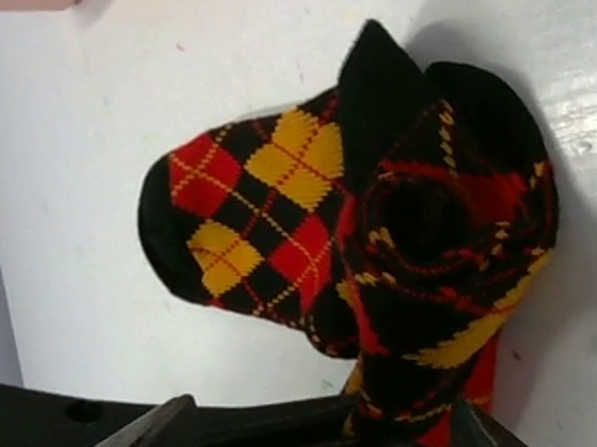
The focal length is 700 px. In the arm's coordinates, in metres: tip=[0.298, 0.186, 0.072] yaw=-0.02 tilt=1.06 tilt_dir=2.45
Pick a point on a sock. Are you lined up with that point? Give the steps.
Sock: at (376, 218)
Where the gripper would land if it went straight down: (486, 369)
Offset right in the picture ≈ -0.008 m
Offset up in the picture ≈ 0.039 m
Picture right, in the arm's axes = (cos(yaw), sin(yaw)) = (cos(-0.02), sin(-0.02)) = (1.000, -0.020)
Picture up, in the arm's axes = (-sin(yaw), cos(yaw)) = (0.020, 1.000)
Move = offset right × picture right + offset up × picture up = -0.008 × (1.000, -0.020) + 0.039 × (0.020, 1.000) = (-0.007, 0.039) m
Goal = tip + move = (0.298, 0.186) + (-0.007, 0.039) = (0.291, 0.225) m
Distance to move = √((-0.007)² + 0.039²) = 0.040 m
Lined up (within 0.02 m)? 0.040 ≥ 0.02, so no
